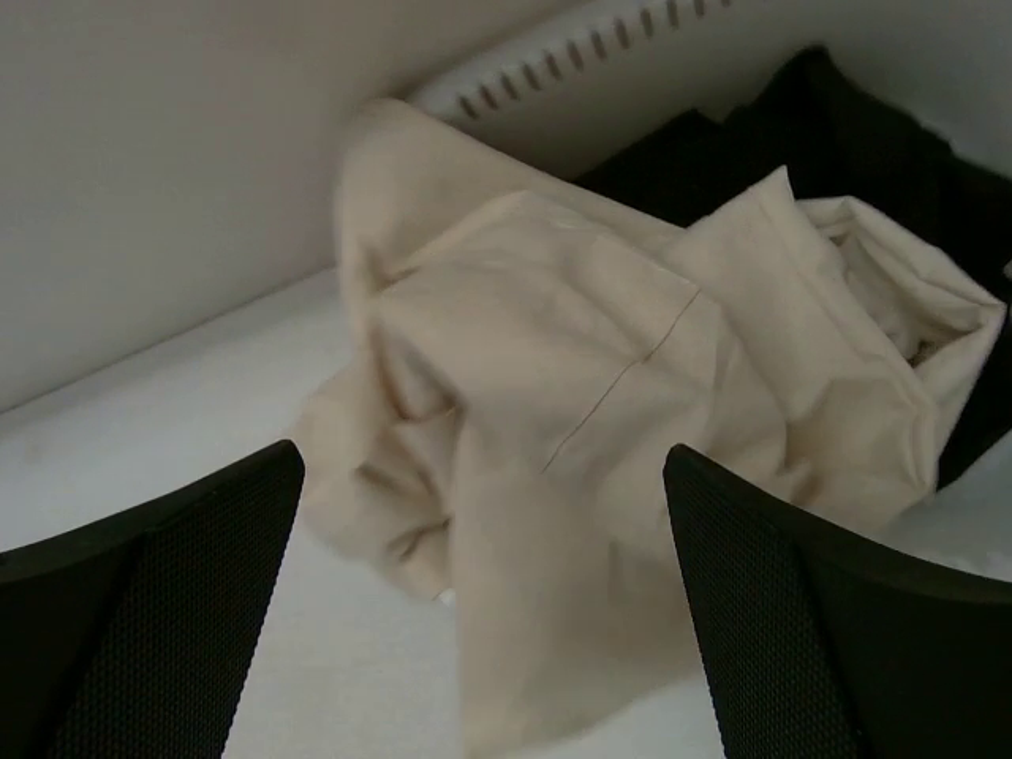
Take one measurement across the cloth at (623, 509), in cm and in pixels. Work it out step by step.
Actual size ≈ 21.6 cm
Opposite edges: (583, 727), (675, 228)
Size in pixels = √((675 - 583)² + (727 - 228)²) = 507 px
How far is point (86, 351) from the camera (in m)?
0.57
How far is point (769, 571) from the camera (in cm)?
9.3
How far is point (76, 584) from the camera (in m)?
0.07
